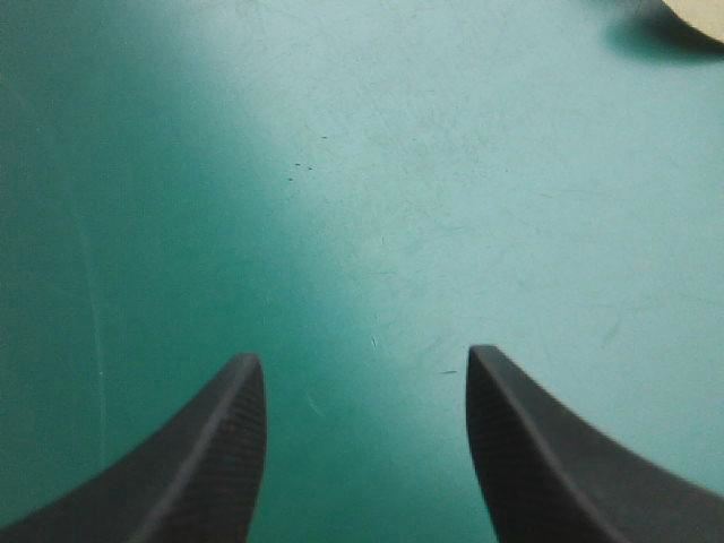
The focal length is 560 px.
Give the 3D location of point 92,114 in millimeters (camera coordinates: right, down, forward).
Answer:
(-222, -108, 472)

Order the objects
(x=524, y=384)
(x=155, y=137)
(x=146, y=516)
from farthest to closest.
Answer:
(x=155, y=137), (x=524, y=384), (x=146, y=516)

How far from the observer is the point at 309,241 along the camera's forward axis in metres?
0.40

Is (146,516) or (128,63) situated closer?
(146,516)

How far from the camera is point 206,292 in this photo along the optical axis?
0.40m

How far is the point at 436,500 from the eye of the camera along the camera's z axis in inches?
12.70

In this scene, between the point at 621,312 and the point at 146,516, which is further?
the point at 621,312

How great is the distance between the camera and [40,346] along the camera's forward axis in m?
0.40

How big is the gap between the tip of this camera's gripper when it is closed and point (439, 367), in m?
0.24

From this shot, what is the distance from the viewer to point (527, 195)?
1.265 feet

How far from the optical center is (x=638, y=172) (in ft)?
1.24

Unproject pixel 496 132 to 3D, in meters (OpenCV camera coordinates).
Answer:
(0.101, -0.081, 0.408)

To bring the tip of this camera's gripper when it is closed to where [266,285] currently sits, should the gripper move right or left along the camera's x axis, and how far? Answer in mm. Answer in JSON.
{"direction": "left", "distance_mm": 65}

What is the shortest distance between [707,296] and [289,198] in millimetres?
280

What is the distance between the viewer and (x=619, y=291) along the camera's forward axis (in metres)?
0.35

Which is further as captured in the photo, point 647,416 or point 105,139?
point 105,139

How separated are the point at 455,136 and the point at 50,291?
0.32m

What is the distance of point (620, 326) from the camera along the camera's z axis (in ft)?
1.13

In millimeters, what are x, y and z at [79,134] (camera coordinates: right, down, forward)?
(-229, -91, 466)

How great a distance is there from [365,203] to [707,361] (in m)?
0.23

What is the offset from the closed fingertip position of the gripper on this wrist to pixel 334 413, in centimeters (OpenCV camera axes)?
(-1.6, 7.4, 23.0)

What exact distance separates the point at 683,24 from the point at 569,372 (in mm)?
278

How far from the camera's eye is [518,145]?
0.40m

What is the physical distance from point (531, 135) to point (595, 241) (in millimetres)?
90

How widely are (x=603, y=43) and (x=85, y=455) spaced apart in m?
0.46

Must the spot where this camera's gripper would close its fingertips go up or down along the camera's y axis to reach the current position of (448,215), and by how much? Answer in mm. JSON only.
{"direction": "up", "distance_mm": 51}

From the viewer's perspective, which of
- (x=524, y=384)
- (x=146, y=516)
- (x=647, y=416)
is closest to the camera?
(x=146, y=516)
